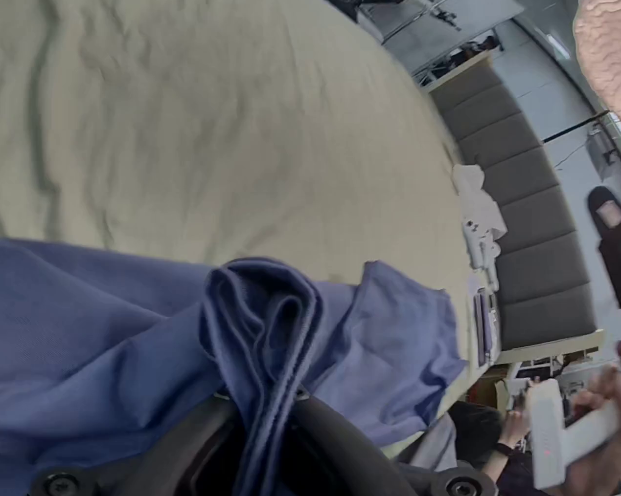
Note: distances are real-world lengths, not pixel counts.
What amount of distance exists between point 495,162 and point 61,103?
1161 millimetres

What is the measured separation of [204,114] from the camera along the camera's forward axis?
18.7cm

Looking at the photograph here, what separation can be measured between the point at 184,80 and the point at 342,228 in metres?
0.193

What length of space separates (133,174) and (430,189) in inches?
20.99

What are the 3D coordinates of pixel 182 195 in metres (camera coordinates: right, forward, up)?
(-0.078, 0.157, 0.033)

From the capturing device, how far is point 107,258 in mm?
112

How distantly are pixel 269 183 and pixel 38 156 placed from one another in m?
0.165

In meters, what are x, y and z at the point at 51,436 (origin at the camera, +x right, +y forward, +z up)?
(-0.101, 0.059, -0.078)

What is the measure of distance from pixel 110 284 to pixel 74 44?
7.45 inches

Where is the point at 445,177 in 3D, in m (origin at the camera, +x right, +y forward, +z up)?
(0.367, 0.686, 0.187)

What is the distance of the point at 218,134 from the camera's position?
0.191 meters

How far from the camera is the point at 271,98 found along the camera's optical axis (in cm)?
25.4

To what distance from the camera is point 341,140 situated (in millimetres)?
324

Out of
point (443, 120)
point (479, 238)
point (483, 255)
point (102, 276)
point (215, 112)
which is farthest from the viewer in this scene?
point (443, 120)

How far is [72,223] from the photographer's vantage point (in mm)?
106

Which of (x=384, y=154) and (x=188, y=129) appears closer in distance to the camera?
(x=188, y=129)

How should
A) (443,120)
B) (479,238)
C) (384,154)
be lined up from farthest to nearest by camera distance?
(443,120) > (479,238) > (384,154)

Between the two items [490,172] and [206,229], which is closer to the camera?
[206,229]

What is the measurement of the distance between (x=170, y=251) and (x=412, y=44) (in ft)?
11.412

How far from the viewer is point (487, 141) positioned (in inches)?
35.24

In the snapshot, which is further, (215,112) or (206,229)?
(215,112)

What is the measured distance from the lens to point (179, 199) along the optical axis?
15.5 cm

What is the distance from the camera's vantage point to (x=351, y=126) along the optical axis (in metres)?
0.358
